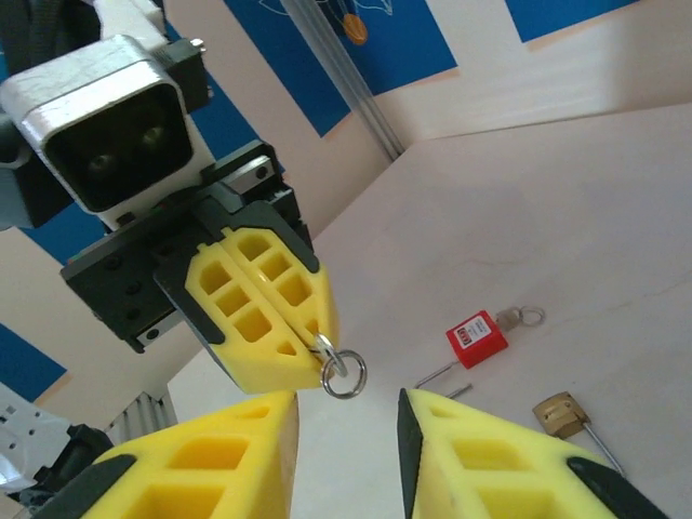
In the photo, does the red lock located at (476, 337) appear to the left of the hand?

Nope

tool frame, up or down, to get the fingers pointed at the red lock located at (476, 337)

Down

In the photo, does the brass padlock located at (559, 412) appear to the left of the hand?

Nope

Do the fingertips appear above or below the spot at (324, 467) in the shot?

Above

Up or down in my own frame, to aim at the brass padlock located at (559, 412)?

Down

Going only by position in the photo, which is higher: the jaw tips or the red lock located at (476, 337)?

The red lock located at (476, 337)

